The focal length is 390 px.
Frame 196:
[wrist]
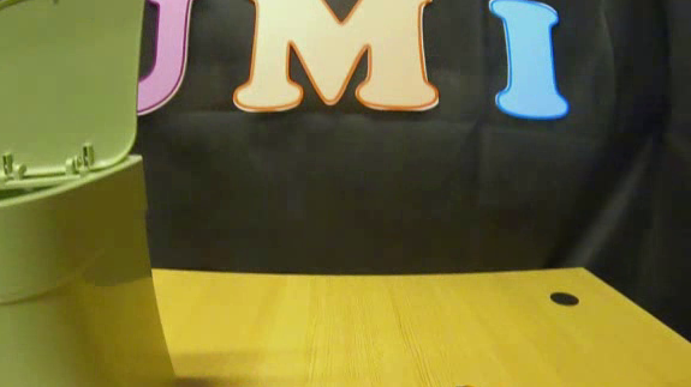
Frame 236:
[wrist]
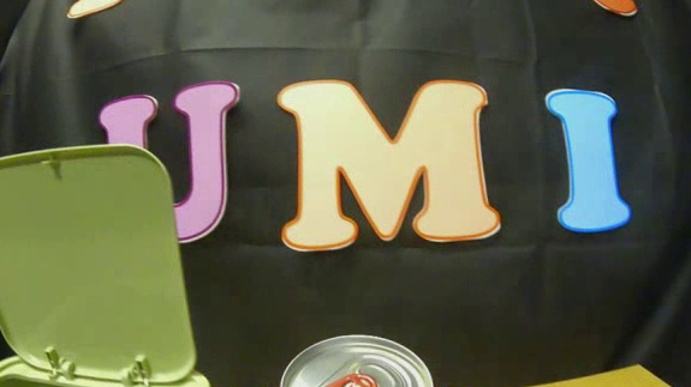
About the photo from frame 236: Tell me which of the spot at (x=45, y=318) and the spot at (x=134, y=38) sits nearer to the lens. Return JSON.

{"result": "spot at (x=45, y=318)"}

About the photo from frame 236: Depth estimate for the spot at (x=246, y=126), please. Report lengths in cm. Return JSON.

{"result_cm": 59.5}

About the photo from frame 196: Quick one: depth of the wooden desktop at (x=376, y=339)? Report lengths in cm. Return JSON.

{"result_cm": 45.3}

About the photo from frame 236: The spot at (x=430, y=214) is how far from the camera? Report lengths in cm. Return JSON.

{"result_cm": 59.1}

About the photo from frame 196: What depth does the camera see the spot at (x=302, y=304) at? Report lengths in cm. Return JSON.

{"result_cm": 54.3}

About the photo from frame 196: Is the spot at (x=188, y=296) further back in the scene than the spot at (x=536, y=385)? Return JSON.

{"result": true}

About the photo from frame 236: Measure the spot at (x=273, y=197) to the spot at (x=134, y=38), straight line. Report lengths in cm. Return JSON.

{"result_cm": 45.3}

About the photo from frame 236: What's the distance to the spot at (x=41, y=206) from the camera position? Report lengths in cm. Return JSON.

{"result_cm": 20.9}

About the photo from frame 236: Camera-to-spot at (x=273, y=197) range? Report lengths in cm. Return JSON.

{"result_cm": 59.5}

